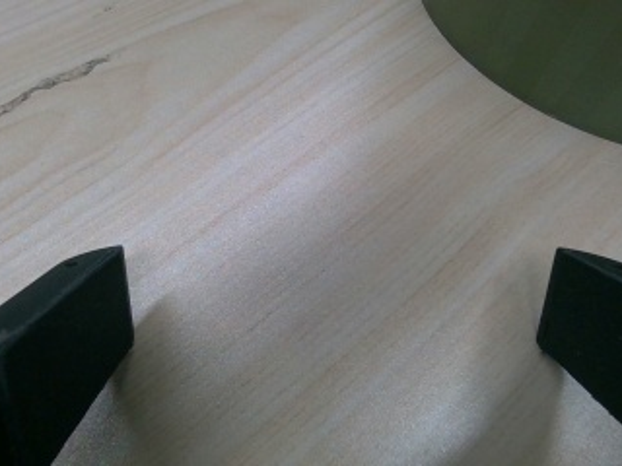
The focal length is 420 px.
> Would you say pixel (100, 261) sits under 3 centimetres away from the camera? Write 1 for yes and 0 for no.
0
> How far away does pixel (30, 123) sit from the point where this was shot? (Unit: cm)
Estimated at 12.4 centimetres.
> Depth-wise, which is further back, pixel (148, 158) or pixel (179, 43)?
Pixel (179, 43) is deeper.
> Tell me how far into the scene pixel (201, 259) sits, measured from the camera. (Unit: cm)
Around 10.7 centimetres.
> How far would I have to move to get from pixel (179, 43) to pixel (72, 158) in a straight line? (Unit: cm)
It's about 5.4 centimetres.
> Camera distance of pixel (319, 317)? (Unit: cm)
Depth: 10.1 centimetres.
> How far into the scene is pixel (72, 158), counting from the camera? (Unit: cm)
I'd estimate 11.9 centimetres.
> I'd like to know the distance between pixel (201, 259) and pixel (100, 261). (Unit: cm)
~3.4 centimetres
